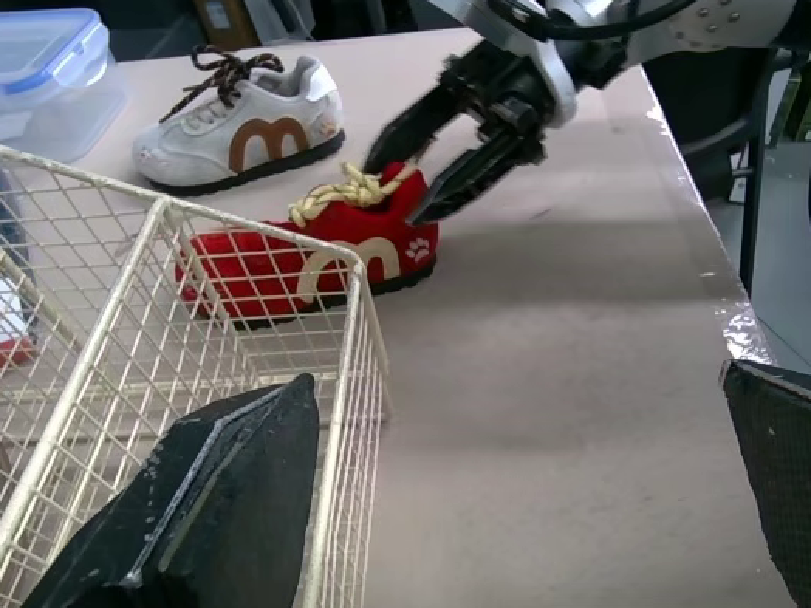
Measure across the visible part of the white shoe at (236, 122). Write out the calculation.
Real size: about 13.3 cm
Edges: (160, 122), (341, 122)
Size in pixels = 341 - 160 = 181 px
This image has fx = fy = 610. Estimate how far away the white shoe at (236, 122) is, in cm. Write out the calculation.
Distance from the camera = focal length * real size / size in pixels = 610 * 13.3 / 181 = 44.8 cm
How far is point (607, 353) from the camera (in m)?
0.327
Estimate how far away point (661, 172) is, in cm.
42.8
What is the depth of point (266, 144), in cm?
44.3
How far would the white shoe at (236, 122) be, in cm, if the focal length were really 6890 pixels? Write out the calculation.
Distance from the camera = focal length * real size / size in pixels = 6890 * 13.3 / 181 = 506.3 cm
